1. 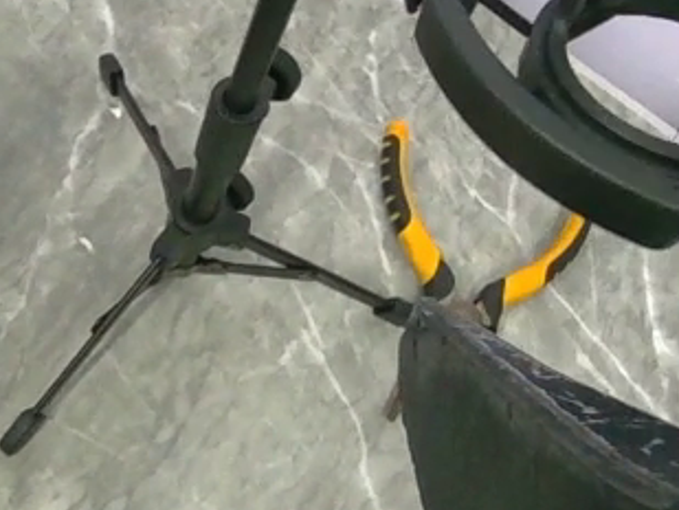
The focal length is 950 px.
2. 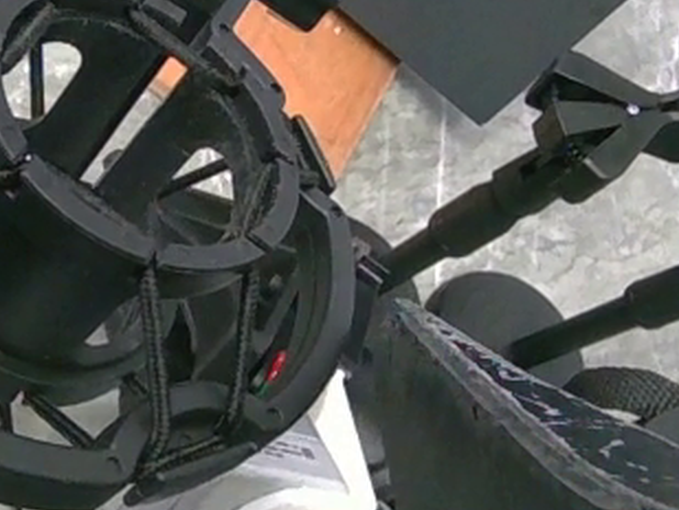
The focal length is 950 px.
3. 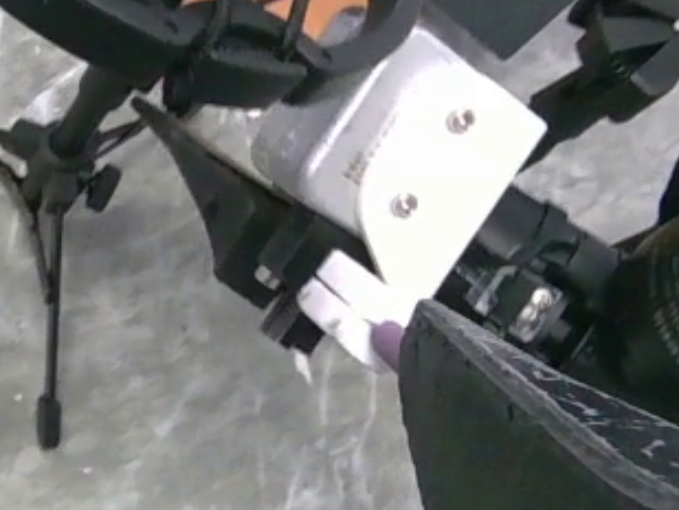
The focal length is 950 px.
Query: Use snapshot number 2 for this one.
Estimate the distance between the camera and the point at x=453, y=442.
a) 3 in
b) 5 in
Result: b)
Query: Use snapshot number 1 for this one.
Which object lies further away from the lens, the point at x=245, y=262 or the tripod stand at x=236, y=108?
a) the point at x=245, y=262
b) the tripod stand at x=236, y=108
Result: a)
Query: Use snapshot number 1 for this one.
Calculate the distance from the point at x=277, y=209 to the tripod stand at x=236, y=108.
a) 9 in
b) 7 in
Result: b)
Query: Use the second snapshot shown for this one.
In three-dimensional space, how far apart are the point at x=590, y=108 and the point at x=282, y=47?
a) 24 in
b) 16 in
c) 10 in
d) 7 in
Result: c)
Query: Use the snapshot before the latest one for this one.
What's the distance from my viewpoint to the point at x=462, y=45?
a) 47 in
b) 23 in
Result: b)
